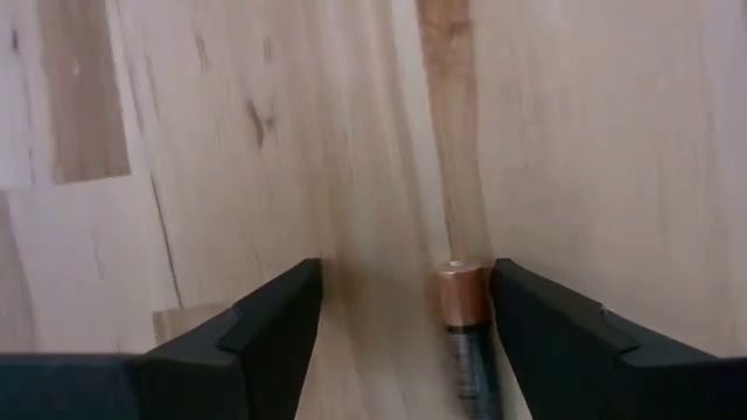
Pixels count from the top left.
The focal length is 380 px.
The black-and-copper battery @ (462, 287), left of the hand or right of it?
right
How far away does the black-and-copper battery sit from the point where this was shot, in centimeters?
10.3
